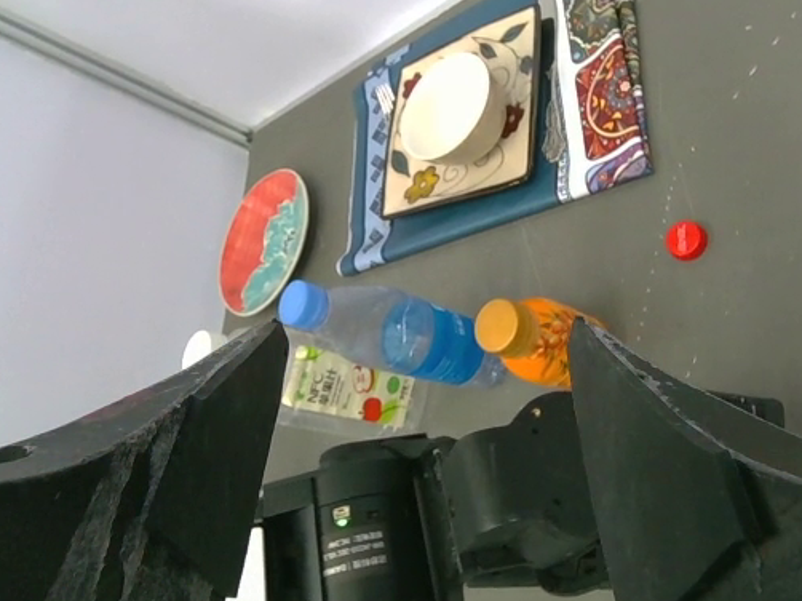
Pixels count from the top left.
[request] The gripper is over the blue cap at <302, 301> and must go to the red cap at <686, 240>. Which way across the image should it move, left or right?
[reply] right
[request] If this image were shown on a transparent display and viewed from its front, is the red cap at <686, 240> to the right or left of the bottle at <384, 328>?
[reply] right
